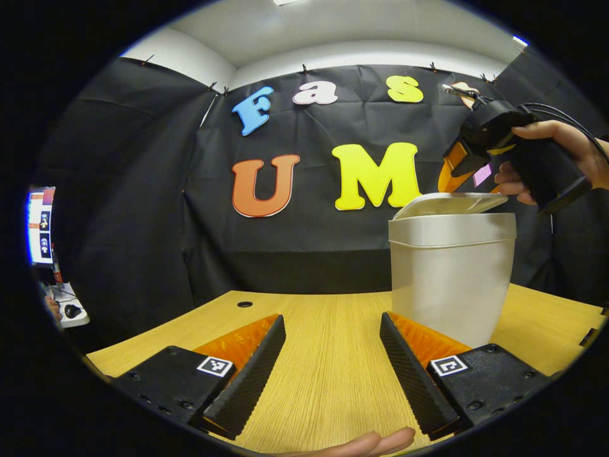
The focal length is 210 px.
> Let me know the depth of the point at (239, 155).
807 millimetres
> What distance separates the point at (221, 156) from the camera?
818 millimetres
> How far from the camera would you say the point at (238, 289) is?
770 millimetres
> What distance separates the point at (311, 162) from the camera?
748 millimetres
